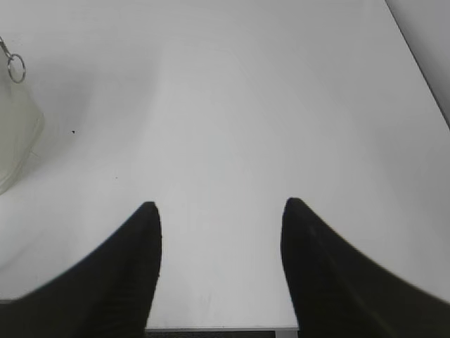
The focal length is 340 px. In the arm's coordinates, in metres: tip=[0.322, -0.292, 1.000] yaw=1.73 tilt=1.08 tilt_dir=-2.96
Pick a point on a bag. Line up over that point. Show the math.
Bag: at (17, 134)
Going straight down, the gripper lands: below the image
Error right in the image ≈ -0.214 m
Error up in the image ≈ 0.188 m
Image right, in the arm's axes = (cos(yaw), sin(yaw)) = (cos(1.73), sin(1.73)) = (-0.159, 0.987)
Image up, in the arm's axes = (-sin(yaw), cos(yaw)) = (-0.987, -0.159)
Move = error right · image right + error up · image up = -0.214 · (-0.159, 0.987) + 0.188 · (-0.987, -0.159) = (-0.152, -0.241) m
New position = tip + move = (0.322, -0.292) + (-0.152, -0.241) = (0.170, -0.533) m
Distance to move = √((-0.152)² + (-0.241)²) = 0.285 m
Already lined up (within 0.02 m)? 0.285 ≥ 0.02, so no
